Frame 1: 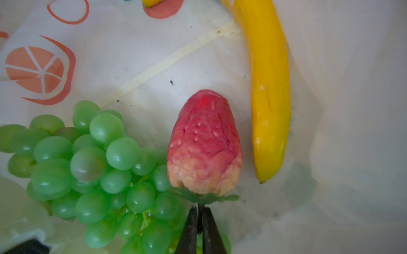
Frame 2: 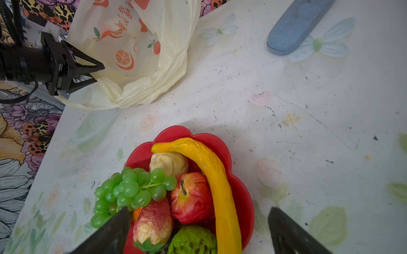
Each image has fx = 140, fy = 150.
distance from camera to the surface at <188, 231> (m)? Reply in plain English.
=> It's roughly 0.171 metres from the lens.
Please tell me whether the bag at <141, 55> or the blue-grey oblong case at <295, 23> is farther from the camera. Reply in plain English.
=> I think the bag.
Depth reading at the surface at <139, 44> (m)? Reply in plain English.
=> Looks like 0.481 metres.
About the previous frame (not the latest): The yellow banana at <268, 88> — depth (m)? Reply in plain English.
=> The camera is 0.098 metres from the yellow banana at <268, 88>.
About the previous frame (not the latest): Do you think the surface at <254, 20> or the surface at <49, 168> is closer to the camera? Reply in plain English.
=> The surface at <49, 168> sits closer.
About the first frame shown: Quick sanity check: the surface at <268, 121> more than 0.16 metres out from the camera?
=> no
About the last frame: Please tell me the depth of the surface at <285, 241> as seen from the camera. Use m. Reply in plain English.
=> It's about 0.074 metres away.
